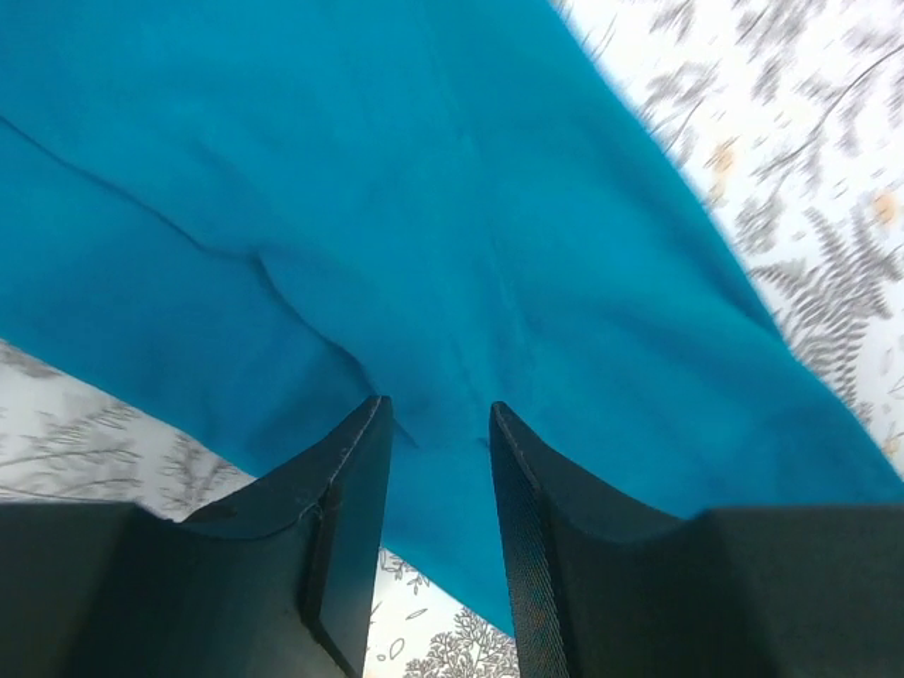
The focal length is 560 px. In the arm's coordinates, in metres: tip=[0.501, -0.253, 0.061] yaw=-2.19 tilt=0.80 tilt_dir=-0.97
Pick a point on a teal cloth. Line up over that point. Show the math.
Teal cloth: pixel (284, 211)
Spot straight below the gripper: (407, 389)
Gap right in the image ≈ -0.036 m
Gap up in the image ≈ 0.054 m
Image right, in the arm's axes = (cos(yaw), sin(yaw)) = (cos(-2.19), sin(-2.19)) = (-0.580, -0.814)
Image up, in the arm's axes = (-sin(yaw), cos(yaw)) = (0.814, -0.580)
Move = gap right * image right + gap up * image up = -0.036 * (-0.580, -0.814) + 0.054 * (0.814, -0.580) = (0.065, -0.002) m
New position = tip + move = (0.501, -0.253) + (0.065, -0.002) = (0.566, -0.255) m
Length of the move = sqrt(0.065^2 + (-0.002)^2) = 0.065 m
Lined up already (within 0.02 m)? 0.065 >= 0.02, so no
